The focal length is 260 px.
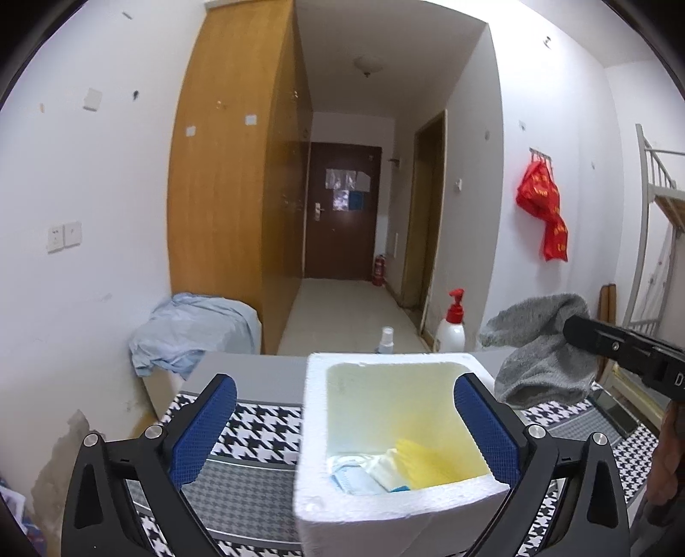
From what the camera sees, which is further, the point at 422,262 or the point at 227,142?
the point at 422,262

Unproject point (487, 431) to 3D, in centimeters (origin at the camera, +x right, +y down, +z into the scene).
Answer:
(5.2, 4.8, 7.6)

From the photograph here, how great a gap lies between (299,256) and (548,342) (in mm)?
3314

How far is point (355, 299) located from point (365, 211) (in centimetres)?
137.3

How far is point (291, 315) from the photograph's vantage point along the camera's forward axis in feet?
8.468

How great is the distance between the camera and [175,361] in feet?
2.984

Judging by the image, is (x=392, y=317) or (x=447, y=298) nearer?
(x=447, y=298)

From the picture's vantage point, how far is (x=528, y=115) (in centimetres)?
100.2

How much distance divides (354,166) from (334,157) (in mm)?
318

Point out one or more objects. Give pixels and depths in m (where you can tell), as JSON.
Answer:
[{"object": "bunk bed", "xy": [659, 257]}, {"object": "yellow foam net", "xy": [433, 461]}, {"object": "white foam box", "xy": [313, 429], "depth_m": 0.161}, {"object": "blue-and-white packet", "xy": [364, 471], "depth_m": 0.248}]

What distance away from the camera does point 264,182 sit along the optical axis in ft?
3.974

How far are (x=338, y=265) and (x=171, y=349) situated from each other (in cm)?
314.6

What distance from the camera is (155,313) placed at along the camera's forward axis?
3.744 feet

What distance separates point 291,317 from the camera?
2559 millimetres

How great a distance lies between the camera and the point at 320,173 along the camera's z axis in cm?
348.0

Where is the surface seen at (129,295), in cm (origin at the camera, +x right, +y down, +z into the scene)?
(-100.1, -1.1, 92.4)

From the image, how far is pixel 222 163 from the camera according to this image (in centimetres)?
113.4
